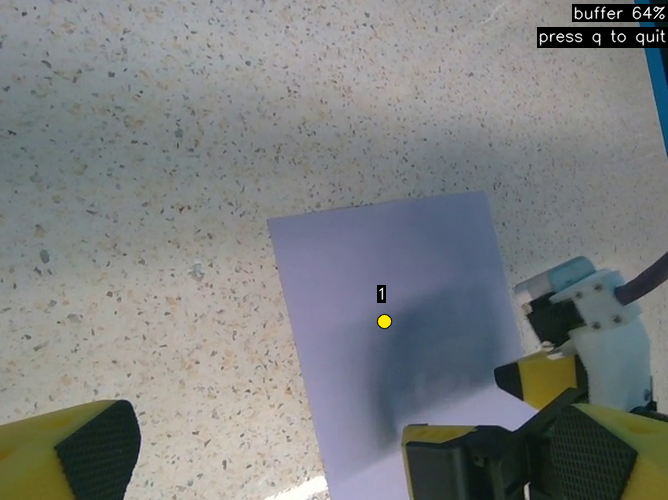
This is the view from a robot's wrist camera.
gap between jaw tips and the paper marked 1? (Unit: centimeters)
18 centimetres.
